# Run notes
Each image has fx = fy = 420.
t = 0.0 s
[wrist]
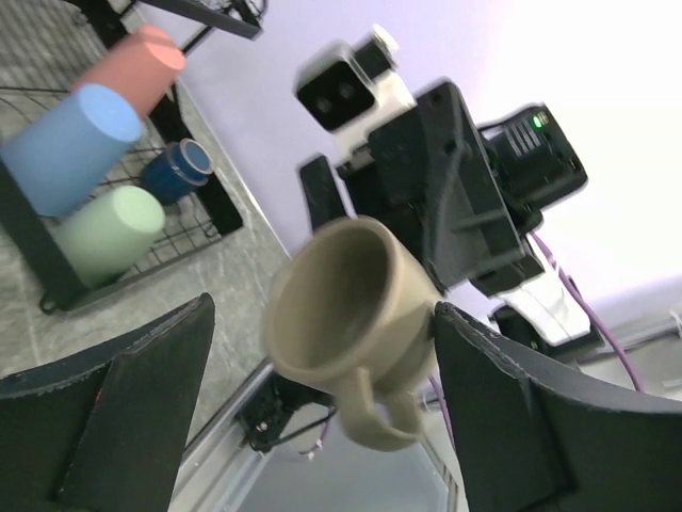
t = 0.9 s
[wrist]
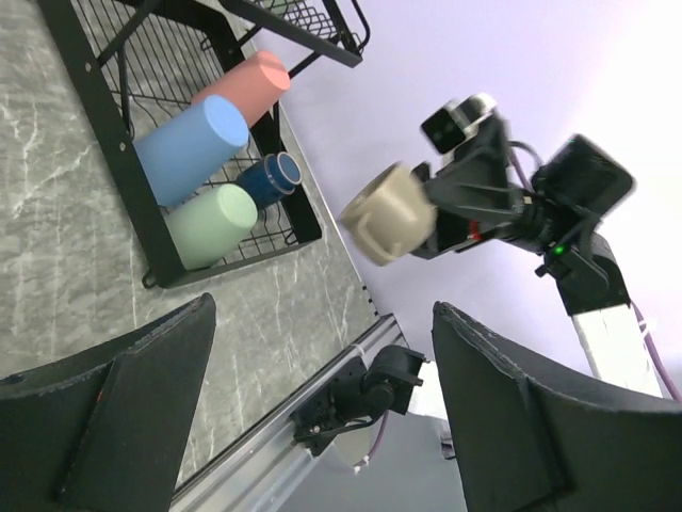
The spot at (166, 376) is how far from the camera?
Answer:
10.9 cm
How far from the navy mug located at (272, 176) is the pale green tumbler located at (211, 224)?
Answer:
17.4 cm
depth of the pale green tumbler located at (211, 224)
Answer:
42.7 cm
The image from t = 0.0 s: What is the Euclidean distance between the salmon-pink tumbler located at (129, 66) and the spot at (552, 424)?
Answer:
56.1 cm
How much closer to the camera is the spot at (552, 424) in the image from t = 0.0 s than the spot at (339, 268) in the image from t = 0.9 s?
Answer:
73.8 cm
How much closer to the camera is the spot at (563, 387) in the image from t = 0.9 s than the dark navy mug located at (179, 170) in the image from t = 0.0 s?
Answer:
45.0 cm
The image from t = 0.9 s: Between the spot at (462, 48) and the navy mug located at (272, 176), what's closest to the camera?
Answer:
The navy mug located at (272, 176)
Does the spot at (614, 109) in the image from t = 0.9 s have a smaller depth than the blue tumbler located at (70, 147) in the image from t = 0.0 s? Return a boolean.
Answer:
False
